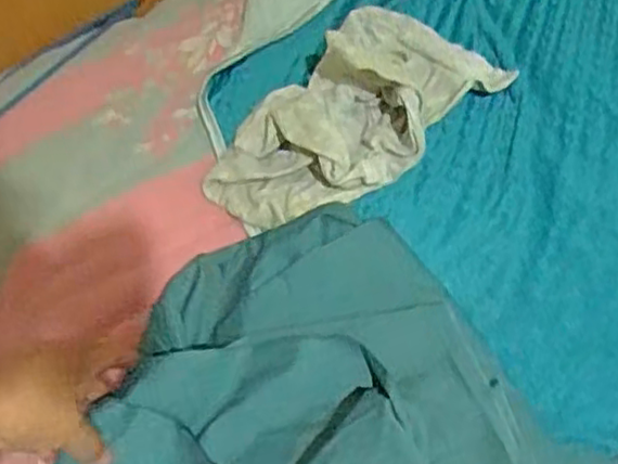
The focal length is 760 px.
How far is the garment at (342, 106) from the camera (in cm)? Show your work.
Edge pixels: (231, 215), (443, 38)
Physical size ≈ 26.0 cm
Size in the image = √((443 − 231)² + (215 − 38)²) = 276 px
Depth = focal length × physical size / size in the image = 760 × 26.0 / 276 = 71.6 cm
